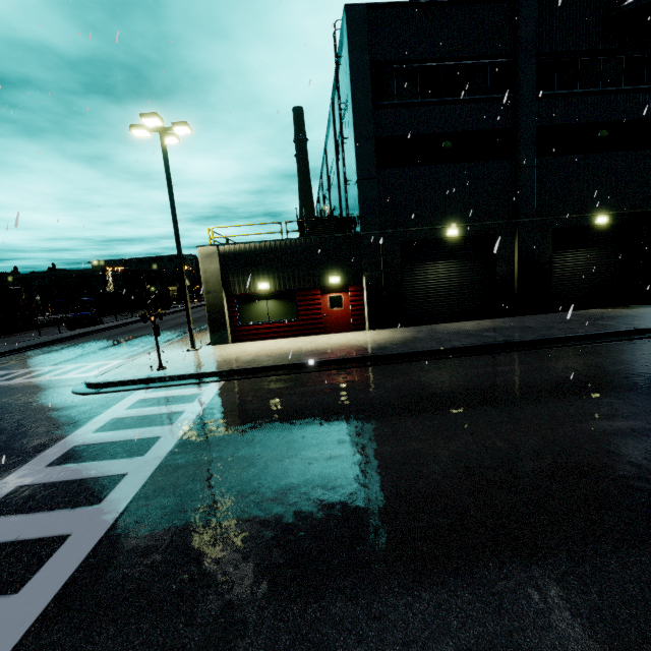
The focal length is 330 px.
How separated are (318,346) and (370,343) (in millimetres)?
2214

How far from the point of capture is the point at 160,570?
12.2 ft

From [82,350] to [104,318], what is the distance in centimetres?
3239

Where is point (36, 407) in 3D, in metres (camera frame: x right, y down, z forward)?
(-8.84, 2.50, 9.95)

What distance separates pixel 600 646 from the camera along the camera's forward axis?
8.63ft

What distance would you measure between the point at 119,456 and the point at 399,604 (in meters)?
5.84

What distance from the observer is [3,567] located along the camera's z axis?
3959mm

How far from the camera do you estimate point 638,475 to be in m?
4.59

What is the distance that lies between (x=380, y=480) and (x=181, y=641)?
3001 mm

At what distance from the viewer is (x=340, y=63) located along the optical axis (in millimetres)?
18594

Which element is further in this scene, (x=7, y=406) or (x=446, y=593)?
(x=7, y=406)

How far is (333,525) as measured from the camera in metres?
4.16

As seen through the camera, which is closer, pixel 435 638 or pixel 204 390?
pixel 435 638

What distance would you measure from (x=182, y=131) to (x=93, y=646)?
16.8 metres

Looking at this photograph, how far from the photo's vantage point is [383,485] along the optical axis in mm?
4855

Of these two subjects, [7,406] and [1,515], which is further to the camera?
[7,406]

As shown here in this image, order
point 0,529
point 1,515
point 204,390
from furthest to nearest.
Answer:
point 204,390
point 1,515
point 0,529

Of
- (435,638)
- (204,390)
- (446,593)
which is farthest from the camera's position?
(204,390)

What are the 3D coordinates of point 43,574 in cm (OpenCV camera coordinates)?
(-330, 291, 380)

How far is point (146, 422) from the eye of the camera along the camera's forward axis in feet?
26.3

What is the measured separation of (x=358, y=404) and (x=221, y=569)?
4.84 m

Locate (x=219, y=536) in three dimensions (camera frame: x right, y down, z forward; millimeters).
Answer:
(-1353, 2687, 4145)

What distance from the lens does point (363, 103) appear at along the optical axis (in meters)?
15.3
